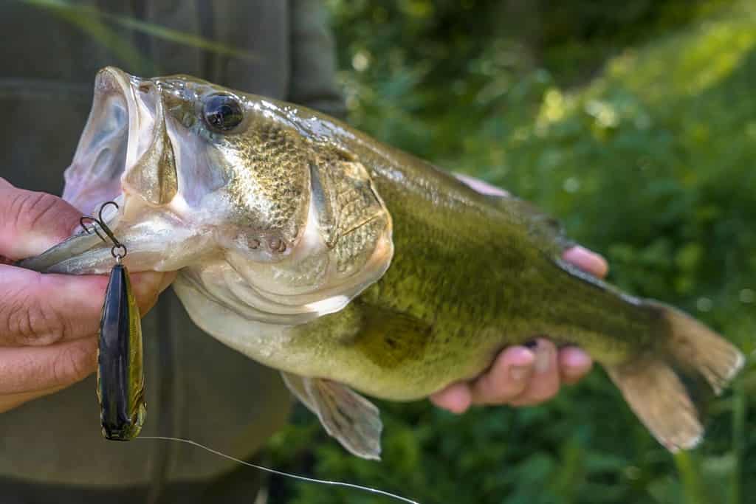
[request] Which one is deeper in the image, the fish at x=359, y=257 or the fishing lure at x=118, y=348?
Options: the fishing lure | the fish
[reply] the fish
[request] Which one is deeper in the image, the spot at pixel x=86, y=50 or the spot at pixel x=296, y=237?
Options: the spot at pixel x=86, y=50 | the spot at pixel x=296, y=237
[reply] the spot at pixel x=86, y=50
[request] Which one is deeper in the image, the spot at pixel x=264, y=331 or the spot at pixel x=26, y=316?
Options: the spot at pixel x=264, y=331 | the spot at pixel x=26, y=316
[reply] the spot at pixel x=264, y=331
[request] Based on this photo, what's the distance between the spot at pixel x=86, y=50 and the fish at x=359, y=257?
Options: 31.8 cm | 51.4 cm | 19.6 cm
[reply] 19.6 cm
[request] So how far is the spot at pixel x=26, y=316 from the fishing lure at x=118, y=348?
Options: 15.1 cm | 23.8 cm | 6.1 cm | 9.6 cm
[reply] 6.1 cm
